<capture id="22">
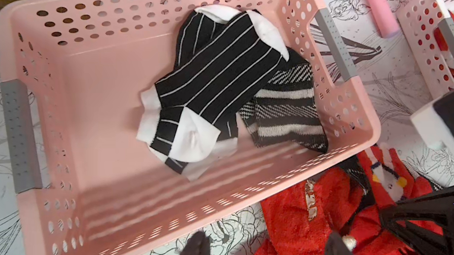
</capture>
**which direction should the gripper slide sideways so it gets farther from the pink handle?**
left

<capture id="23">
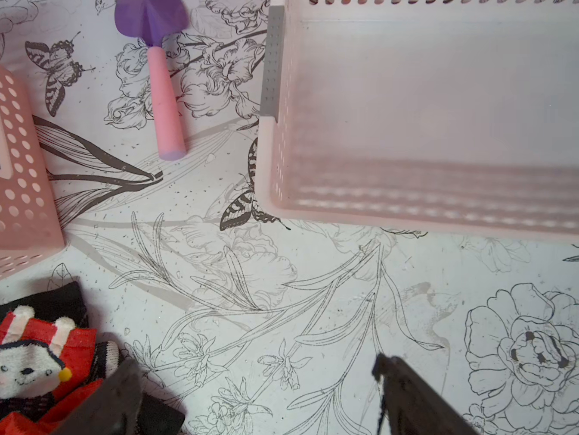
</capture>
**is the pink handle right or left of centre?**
left

